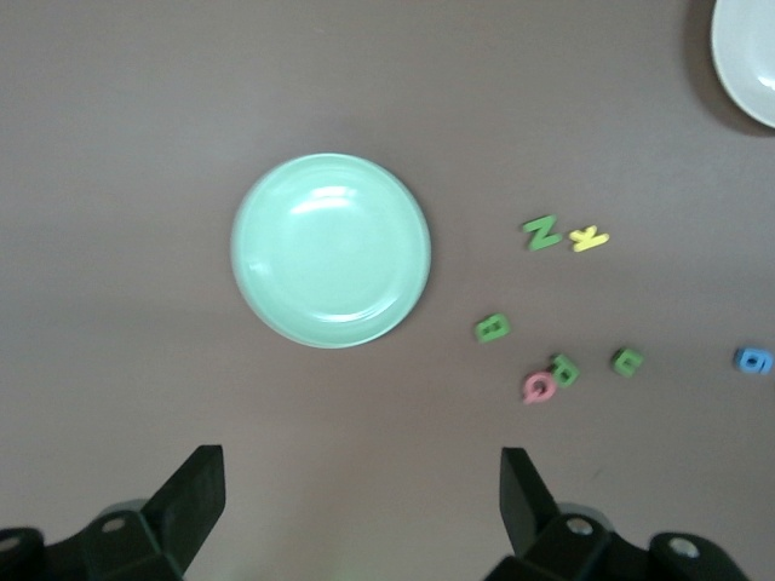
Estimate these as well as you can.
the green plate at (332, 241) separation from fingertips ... 36 centimeters.
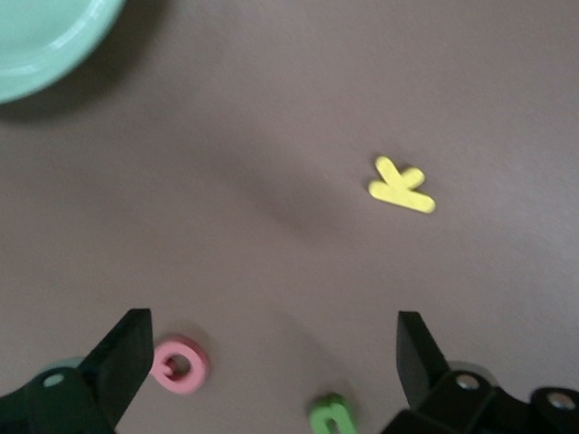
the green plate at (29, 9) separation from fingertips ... 22 centimeters.
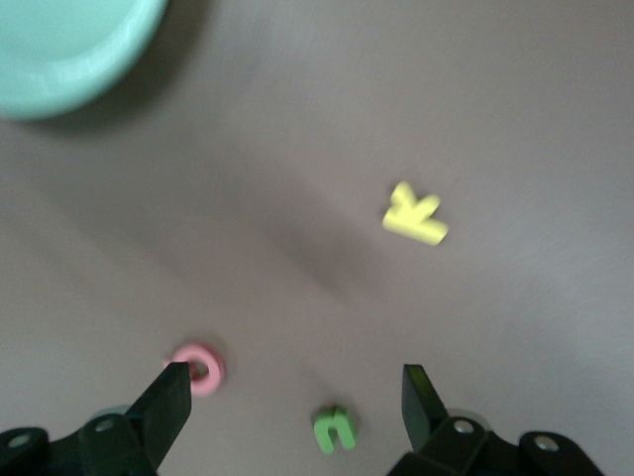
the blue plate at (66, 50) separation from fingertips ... 23 centimeters.
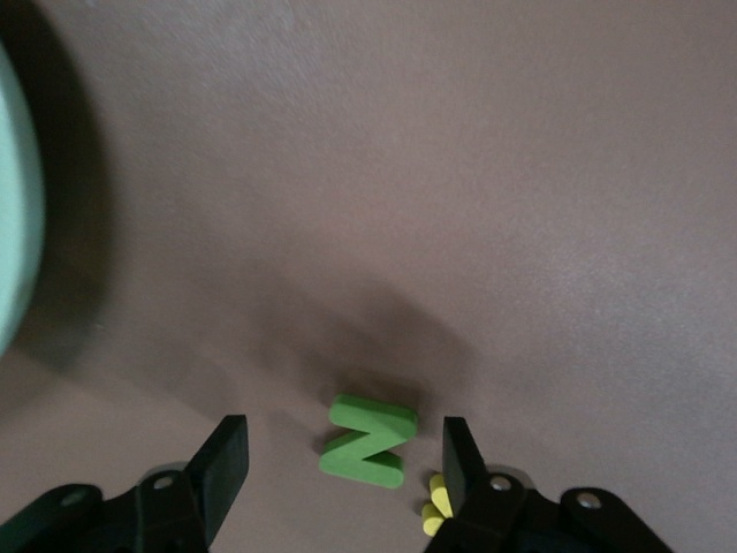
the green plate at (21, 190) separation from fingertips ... 13 centimeters.
